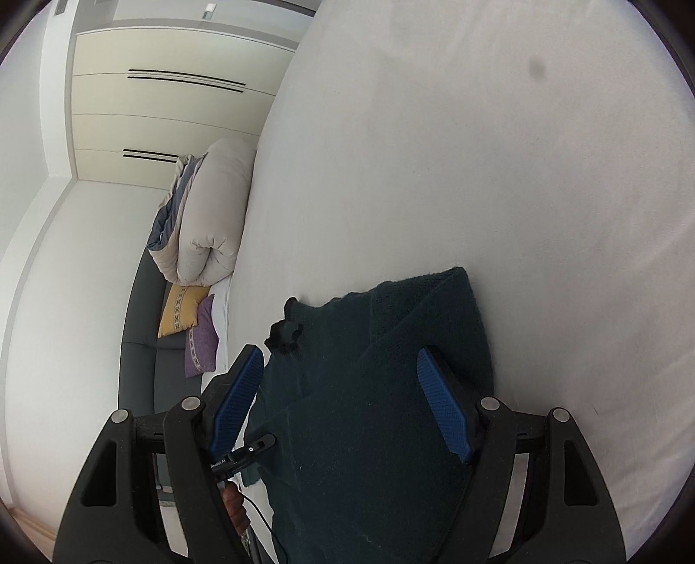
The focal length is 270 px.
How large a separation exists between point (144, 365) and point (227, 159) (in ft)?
4.99

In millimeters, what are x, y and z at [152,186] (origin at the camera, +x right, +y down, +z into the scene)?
(-2347, -1122, 2378)

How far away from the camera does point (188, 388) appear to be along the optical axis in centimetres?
147.7

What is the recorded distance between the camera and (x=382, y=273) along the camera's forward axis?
0.26m

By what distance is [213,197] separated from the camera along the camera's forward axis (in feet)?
3.97

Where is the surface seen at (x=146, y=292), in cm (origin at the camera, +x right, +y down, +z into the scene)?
(-162.7, 9.1, 168.0)

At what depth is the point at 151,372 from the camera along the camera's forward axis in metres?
1.44

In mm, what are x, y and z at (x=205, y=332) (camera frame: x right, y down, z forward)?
(-848, 301, 1380)

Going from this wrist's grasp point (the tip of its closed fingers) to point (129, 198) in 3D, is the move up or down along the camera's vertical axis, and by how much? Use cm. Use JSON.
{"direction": "up", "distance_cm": 99.6}

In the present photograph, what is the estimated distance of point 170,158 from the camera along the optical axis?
2.19 metres

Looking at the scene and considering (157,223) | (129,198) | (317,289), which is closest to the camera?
(317,289)

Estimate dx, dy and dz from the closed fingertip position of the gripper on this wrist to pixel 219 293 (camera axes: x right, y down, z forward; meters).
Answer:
(-0.780, 0.034, 1.326)

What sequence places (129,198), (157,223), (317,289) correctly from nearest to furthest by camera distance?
(317,289), (157,223), (129,198)

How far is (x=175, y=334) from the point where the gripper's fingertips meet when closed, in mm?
1969

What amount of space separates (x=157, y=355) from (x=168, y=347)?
0.11 m

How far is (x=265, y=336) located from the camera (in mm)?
611

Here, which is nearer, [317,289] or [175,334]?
[317,289]

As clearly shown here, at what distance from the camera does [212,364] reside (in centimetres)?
133.4

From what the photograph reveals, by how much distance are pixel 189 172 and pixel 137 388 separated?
4.967ft

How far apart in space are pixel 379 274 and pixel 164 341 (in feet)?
6.41

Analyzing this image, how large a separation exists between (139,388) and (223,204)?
4.681ft

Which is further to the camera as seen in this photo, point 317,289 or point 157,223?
point 157,223

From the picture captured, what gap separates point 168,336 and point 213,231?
3.281ft

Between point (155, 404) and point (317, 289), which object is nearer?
point (317, 289)

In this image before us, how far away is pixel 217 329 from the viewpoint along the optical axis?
1.35 m

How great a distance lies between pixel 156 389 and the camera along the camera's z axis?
1403 millimetres
